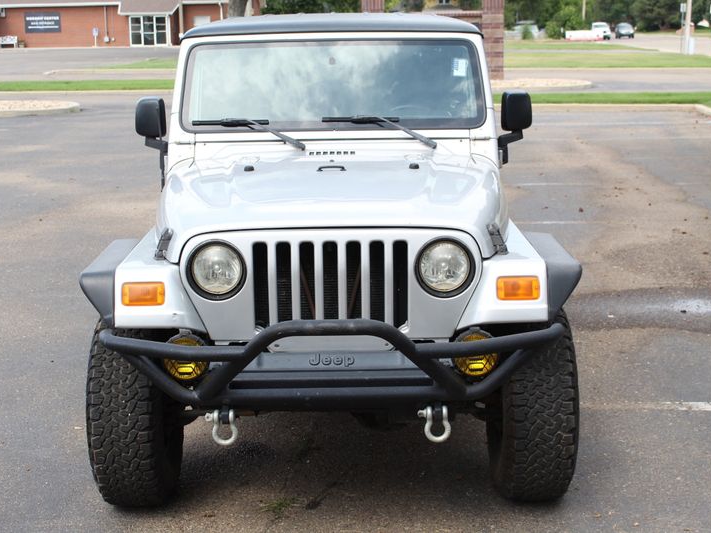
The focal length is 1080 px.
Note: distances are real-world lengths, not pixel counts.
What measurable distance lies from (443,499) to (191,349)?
1.37 metres

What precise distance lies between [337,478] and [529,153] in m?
11.9

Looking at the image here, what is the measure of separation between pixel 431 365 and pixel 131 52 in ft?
185

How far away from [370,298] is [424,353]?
0.40 m

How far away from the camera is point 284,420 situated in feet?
17.4

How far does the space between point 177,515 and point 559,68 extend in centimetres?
3391

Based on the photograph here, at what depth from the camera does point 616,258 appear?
8868mm

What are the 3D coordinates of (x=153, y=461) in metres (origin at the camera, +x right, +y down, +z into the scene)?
(-0.75, 0.72, 4.00)

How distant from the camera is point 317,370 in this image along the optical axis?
12.2ft

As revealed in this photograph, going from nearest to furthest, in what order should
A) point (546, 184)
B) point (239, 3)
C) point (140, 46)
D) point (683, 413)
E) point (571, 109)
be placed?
point (683, 413) → point (546, 184) → point (571, 109) → point (239, 3) → point (140, 46)

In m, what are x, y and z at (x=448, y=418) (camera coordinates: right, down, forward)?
(0.33, 0.54, 3.83)

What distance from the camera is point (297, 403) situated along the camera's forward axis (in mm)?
3708

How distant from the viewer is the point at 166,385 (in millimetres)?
3706

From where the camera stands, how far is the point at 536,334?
145 inches

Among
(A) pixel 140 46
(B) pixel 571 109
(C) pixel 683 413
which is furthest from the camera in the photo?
(A) pixel 140 46

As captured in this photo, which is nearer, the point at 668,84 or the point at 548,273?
the point at 548,273

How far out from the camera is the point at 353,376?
3.69 metres

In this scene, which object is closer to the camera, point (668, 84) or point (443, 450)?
point (443, 450)

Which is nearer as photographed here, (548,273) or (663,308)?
(548,273)

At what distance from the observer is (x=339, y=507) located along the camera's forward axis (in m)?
4.29

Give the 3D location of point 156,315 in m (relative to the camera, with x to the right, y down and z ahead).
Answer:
(-0.70, 0.17, 3.77)

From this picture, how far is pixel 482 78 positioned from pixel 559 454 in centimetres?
206

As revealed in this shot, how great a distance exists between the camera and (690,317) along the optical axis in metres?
7.11
